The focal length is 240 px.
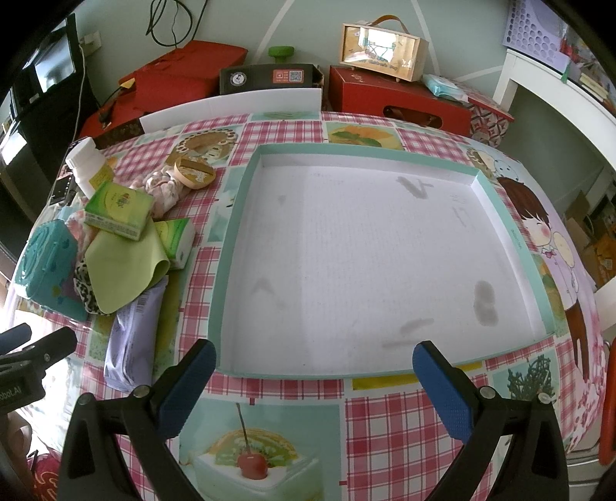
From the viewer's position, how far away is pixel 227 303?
0.546 ft

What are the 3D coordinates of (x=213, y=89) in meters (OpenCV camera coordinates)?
(-0.197, -0.364, 0.337)

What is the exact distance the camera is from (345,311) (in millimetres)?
170

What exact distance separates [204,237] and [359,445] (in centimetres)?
21.4

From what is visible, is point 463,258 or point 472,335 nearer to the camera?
point 472,335

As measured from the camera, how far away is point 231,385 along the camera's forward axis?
14.2 centimetres

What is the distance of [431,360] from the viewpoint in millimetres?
83

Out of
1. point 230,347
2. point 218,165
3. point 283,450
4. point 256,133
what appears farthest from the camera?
point 256,133

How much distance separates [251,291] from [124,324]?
114 mm

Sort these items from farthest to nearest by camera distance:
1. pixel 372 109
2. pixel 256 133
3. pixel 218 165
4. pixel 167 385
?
pixel 372 109 > pixel 256 133 > pixel 218 165 > pixel 167 385

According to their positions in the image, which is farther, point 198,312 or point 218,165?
point 218,165

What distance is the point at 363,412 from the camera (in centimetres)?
13.4

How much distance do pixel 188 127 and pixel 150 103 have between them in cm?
16.8

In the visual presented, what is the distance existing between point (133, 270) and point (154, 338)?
2.34 inches

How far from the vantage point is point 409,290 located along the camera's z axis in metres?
0.178

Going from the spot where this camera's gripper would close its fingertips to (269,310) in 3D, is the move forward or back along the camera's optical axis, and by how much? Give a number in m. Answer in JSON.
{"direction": "forward", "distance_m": 0.039}

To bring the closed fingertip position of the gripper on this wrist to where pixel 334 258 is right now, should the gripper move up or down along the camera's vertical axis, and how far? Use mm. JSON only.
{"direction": "up", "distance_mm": 47}

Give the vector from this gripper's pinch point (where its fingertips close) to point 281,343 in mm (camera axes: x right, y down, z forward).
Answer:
(-22, 13, 28)

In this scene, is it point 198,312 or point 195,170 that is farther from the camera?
point 195,170

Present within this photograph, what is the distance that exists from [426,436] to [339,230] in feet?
0.599

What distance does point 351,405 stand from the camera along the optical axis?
0.137 m

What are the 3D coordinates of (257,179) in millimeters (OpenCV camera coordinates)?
(-58, -98, 234)

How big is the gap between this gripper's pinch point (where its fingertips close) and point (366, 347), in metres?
0.048

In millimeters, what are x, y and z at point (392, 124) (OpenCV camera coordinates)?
(138, -253, 333)

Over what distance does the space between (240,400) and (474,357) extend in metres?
0.180

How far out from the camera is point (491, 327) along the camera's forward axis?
0.160 metres

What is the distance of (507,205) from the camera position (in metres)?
0.251
